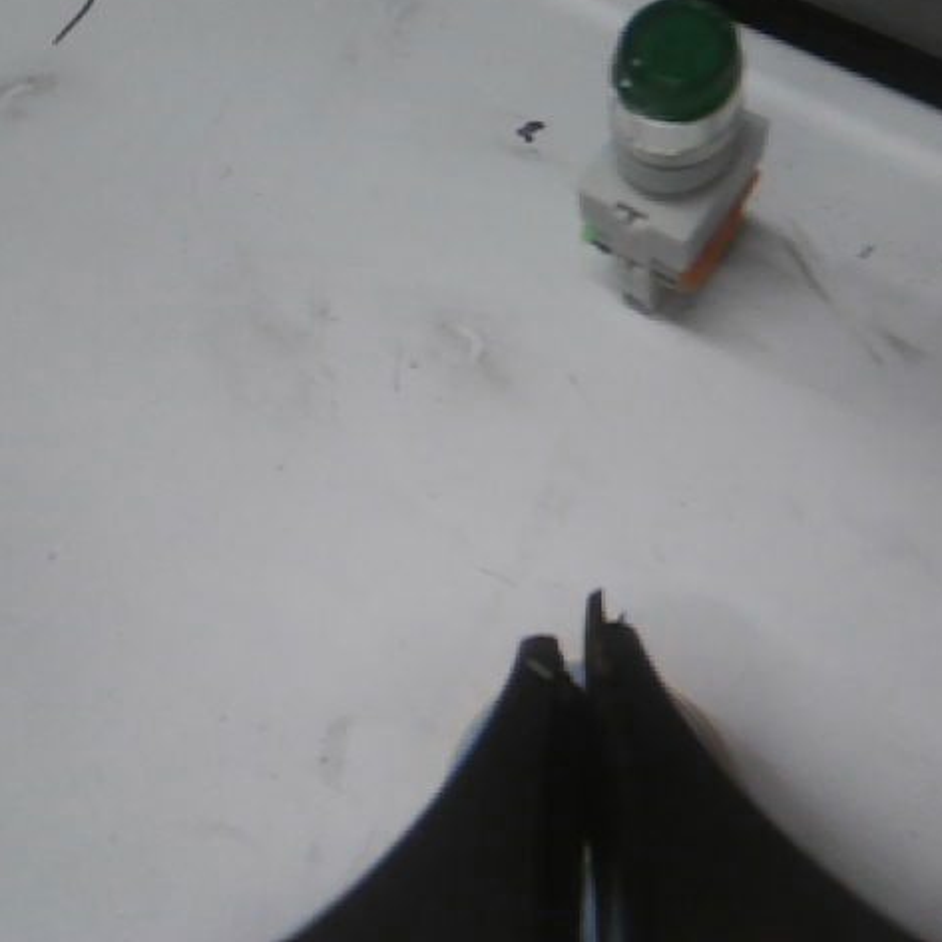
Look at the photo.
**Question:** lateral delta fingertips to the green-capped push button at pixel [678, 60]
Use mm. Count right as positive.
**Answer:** 18

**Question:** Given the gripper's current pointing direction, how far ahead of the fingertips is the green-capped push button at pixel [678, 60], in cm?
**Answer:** 10.4

